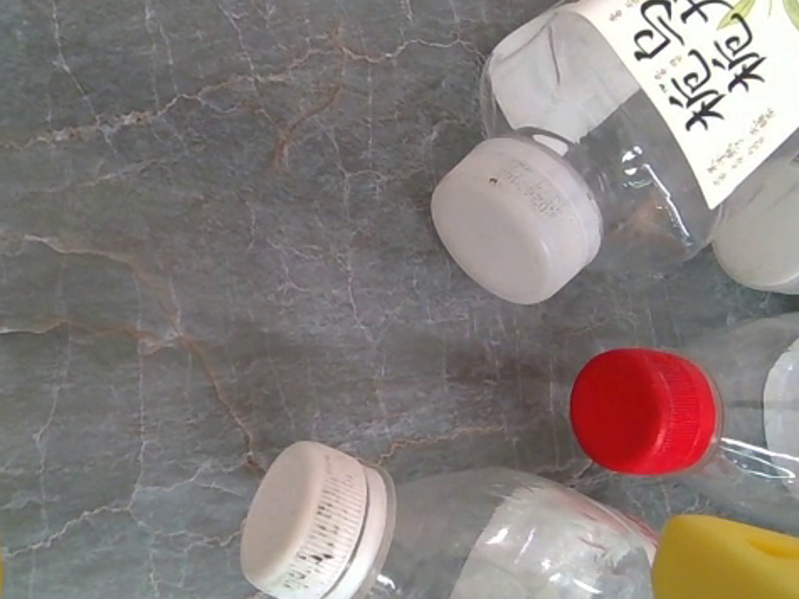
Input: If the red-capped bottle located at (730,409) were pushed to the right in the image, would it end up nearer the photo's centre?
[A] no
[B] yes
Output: [A]
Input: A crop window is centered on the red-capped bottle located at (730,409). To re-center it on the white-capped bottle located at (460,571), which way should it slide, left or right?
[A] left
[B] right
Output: [A]
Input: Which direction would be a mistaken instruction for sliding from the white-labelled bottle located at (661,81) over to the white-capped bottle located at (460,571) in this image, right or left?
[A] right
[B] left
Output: [A]
